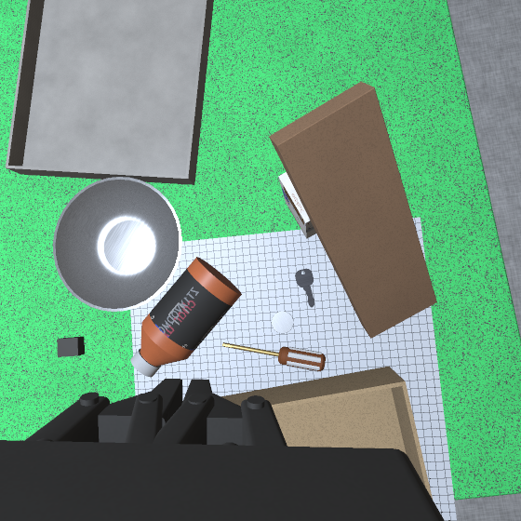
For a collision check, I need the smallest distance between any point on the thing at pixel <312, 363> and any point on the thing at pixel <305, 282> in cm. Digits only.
4.6
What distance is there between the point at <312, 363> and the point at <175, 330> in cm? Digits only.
14.6
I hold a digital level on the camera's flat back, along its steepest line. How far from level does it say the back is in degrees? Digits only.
8
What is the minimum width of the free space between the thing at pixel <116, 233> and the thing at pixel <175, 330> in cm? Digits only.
0.5
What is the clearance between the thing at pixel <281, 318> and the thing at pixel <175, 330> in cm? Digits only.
4.5
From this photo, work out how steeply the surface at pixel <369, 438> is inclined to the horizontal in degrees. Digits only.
0
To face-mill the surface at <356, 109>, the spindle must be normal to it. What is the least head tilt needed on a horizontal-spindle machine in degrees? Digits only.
46
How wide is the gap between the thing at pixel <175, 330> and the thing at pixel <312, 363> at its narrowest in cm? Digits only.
2.0
